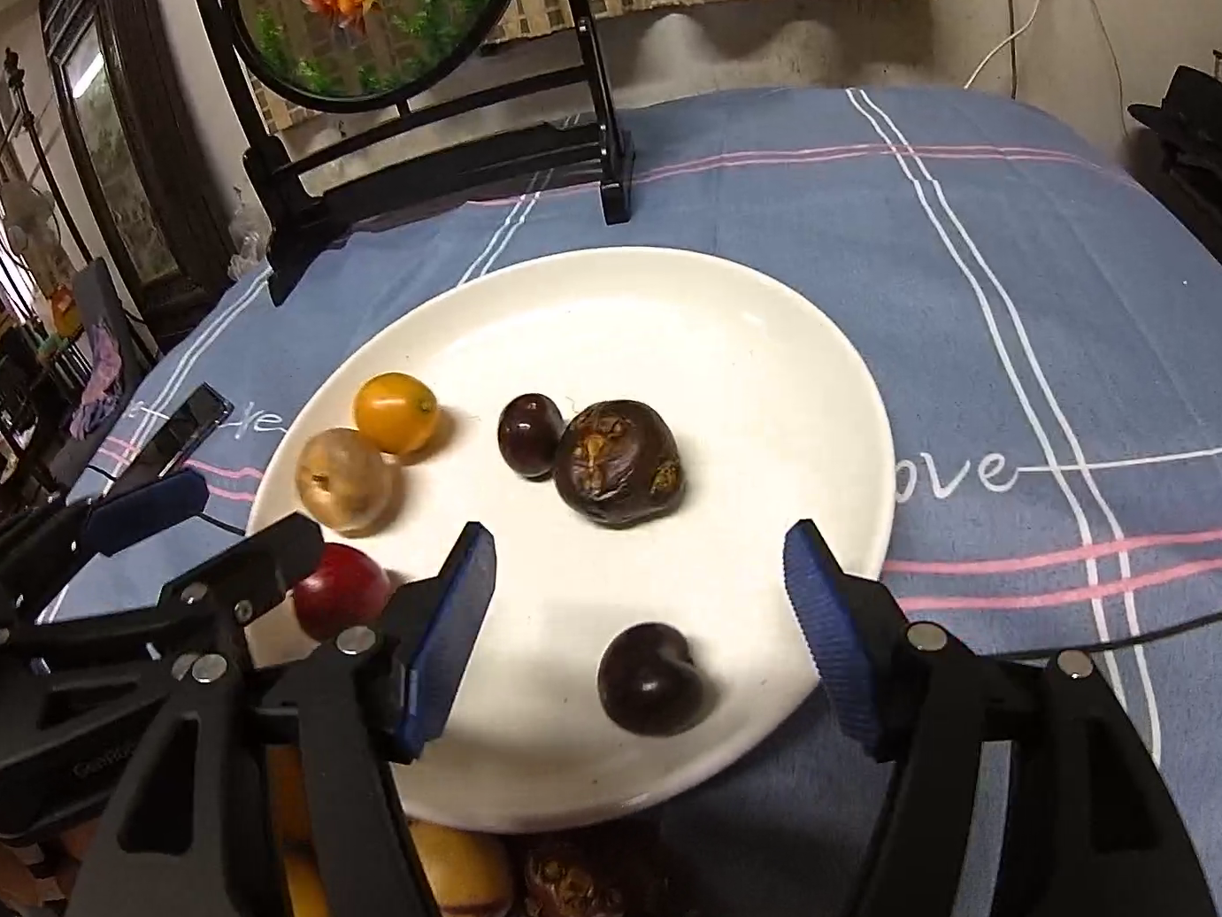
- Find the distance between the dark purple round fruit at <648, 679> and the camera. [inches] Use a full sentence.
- The dark purple round fruit at <648, 679> is at a depth of 4.8 in.
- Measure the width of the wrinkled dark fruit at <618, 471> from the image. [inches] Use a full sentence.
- The width of the wrinkled dark fruit at <618, 471> is 1.7 in.
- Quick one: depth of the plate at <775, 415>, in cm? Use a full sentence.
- Looking through the camera, the plate at <775, 415> is about 19.9 cm away.
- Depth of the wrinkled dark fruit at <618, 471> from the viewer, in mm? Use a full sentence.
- The wrinkled dark fruit at <618, 471> appears at a camera distance of 177 mm.
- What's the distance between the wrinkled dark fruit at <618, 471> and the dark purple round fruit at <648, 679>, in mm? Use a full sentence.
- The distance separating the wrinkled dark fruit at <618, 471> and the dark purple round fruit at <648, 679> is roughly 72 mm.
